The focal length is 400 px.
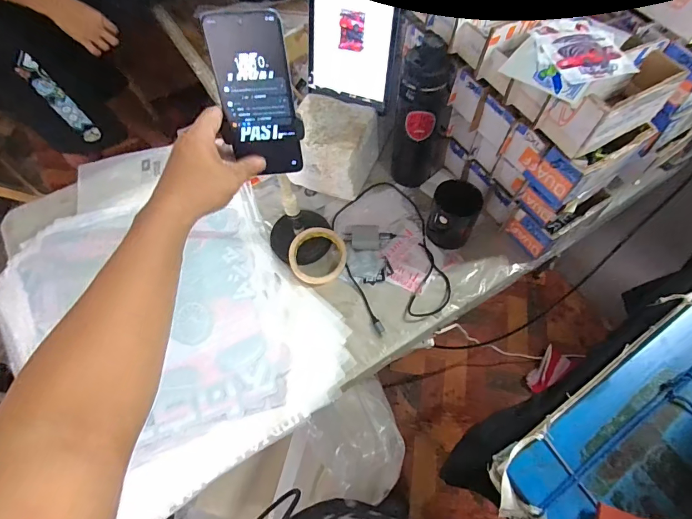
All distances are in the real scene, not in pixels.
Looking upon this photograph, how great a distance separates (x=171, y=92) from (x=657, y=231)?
5.987 feet

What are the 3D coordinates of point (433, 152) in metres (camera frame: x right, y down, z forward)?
(0.164, -0.199, 0.733)

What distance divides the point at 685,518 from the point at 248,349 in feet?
1.806

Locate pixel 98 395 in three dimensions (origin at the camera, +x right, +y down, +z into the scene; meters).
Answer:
(-0.173, 0.096, 0.303)

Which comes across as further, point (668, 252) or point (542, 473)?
point (668, 252)

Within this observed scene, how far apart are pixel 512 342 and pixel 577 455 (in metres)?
1.088

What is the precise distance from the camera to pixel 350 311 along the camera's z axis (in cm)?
66.1

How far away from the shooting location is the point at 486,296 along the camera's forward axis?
0.682 meters

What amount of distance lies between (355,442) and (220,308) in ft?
1.348

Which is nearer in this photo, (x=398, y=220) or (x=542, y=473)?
(x=542, y=473)

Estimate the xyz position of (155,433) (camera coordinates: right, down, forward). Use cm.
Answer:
(-25.5, 23.7, 57.5)

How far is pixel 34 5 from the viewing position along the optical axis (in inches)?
37.52

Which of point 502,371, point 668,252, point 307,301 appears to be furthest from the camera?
point 502,371

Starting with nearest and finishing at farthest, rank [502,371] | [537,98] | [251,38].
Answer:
[251,38] → [537,98] → [502,371]

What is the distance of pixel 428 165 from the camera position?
2.462 feet

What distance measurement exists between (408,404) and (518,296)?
55.5 cm

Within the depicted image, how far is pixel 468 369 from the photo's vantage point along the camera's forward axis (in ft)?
4.404

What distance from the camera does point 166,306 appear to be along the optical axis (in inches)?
15.15

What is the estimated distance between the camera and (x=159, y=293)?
1.239ft

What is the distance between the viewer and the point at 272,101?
449 mm

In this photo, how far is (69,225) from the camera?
753 millimetres

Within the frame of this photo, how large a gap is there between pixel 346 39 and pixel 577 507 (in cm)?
72.4
